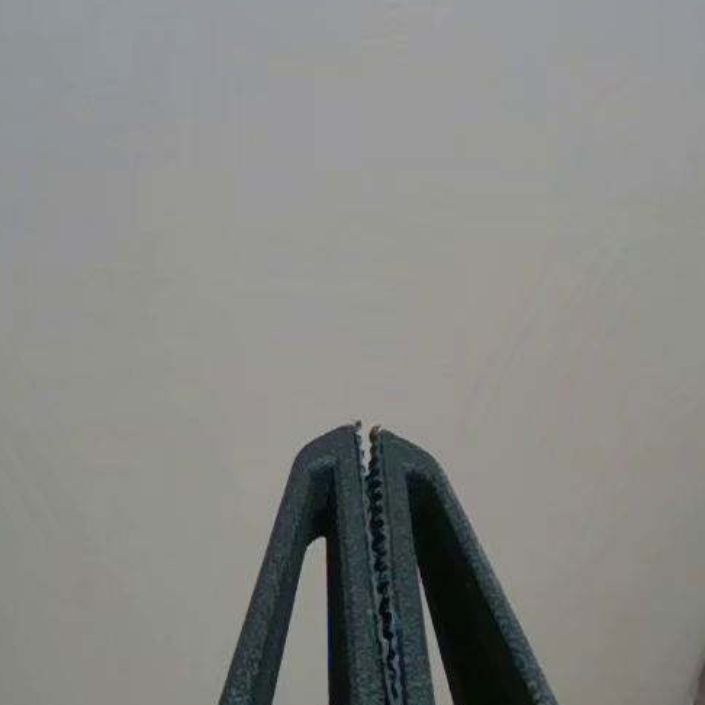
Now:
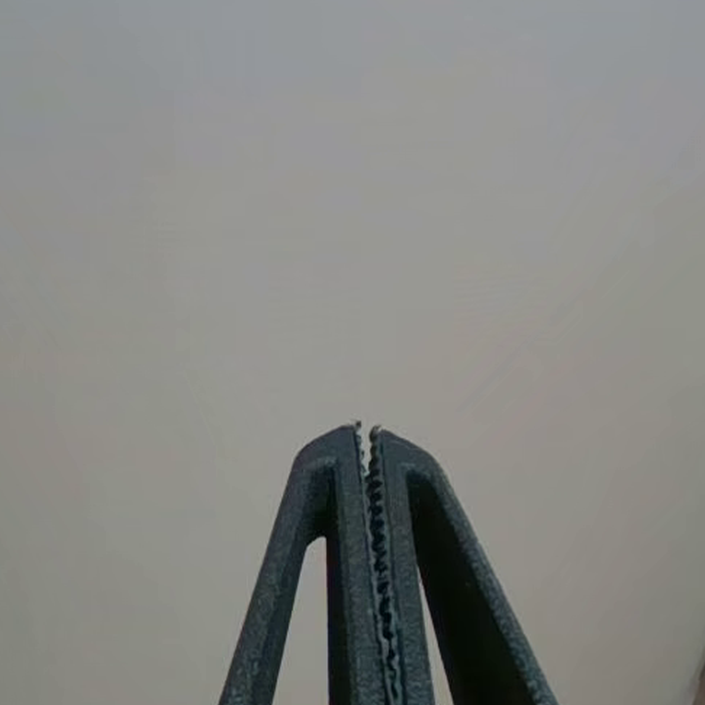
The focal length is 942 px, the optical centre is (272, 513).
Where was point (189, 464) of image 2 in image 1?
[188, 467]
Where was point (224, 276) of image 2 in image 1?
[223, 279]
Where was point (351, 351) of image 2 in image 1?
[350, 354]
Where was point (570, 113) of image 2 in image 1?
[568, 117]
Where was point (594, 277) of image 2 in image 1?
[592, 280]
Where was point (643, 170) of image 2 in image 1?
[641, 173]
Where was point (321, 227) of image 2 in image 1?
[320, 230]
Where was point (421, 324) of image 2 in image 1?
[420, 327]
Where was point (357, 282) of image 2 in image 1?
[356, 285]
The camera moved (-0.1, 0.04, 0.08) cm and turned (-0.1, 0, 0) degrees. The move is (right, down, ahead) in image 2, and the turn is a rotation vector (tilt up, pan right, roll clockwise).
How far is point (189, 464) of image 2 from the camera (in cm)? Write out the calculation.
In image 1: (188, 467)
Lens distortion: small
With the camera's turn undone = (188, 467) rotated by (0.1, 0, 0) degrees = (188, 465)
Shift in x = 188 − 189 = -1 px, too small to triangulate
Depth by eye ≈ 64.6 cm
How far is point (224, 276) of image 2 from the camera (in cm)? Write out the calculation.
In image 1: (223, 279)
Lens distortion: small
With the camera's turn undone = (223, 279) rotated by (0.1, 0, 0) degrees = (223, 277)
Shift in x = 223 − 224 = -1 px, too small to triangulate
Depth by eye ≈ 56.4 cm
